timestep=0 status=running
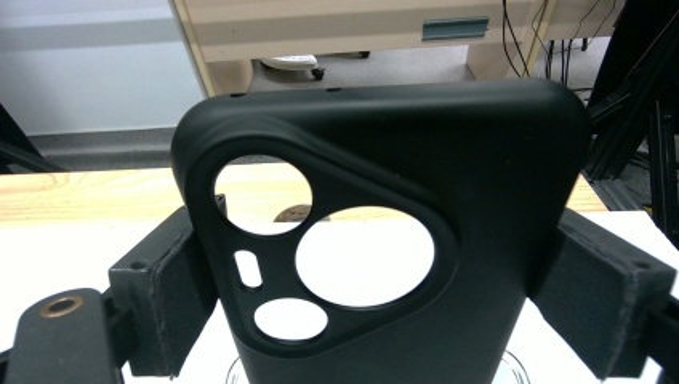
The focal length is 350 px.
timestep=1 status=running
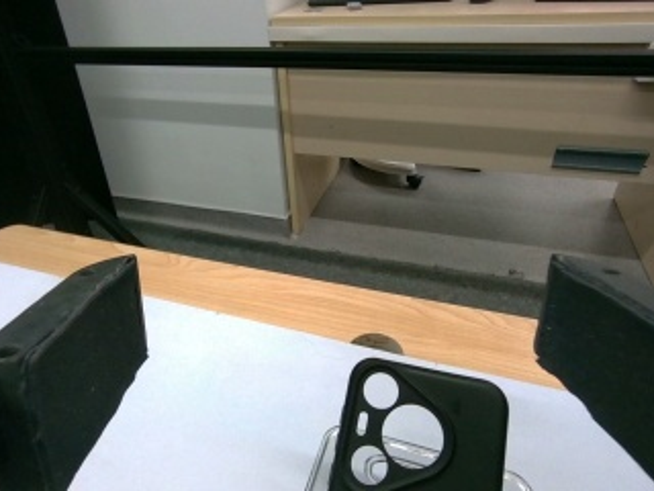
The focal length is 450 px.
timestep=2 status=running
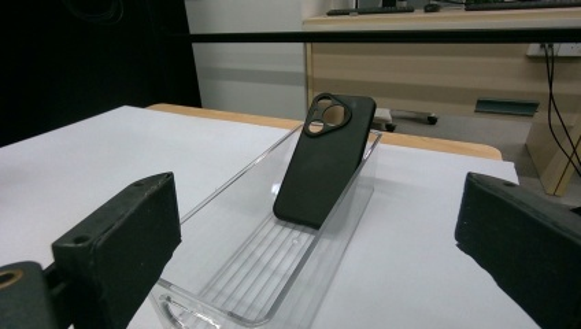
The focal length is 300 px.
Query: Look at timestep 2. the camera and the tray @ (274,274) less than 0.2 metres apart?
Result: no
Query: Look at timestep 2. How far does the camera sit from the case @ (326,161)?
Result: Around 0.320 metres.
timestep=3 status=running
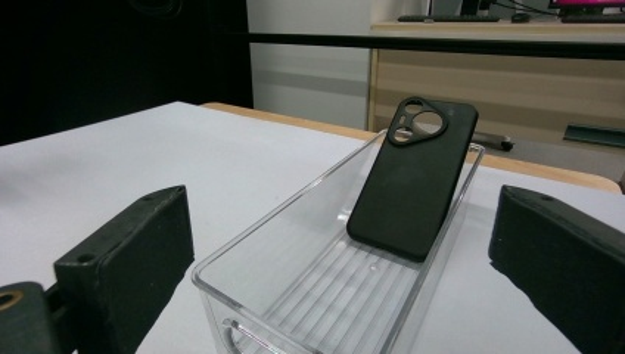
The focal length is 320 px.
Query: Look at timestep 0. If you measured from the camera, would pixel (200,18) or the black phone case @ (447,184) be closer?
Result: It looks like the black phone case @ (447,184) is nearer.
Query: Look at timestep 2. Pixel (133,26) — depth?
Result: Depth: 1.551 metres.
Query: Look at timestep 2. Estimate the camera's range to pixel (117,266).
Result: It's 0.064 metres away.
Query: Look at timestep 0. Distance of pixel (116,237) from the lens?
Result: Roughly 0.269 metres.
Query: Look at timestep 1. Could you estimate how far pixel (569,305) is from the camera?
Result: The camera is 0.088 metres from pixel (569,305).
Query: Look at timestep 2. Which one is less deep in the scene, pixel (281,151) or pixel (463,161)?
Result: Pixel (281,151) is closer to the camera.
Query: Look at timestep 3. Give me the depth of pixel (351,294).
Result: 0.234 metres, roughly.
